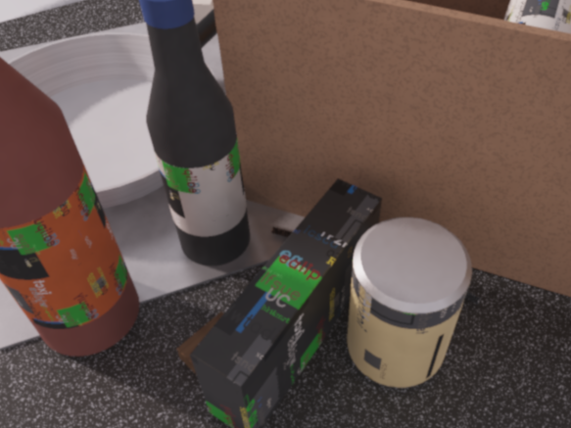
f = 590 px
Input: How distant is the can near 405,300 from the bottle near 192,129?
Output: 17.5cm
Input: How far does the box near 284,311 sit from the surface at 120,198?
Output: 23.0cm
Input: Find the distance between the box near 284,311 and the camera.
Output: 36.9cm
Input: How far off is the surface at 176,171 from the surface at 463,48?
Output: 20.7cm
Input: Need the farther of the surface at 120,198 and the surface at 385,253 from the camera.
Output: the surface at 120,198
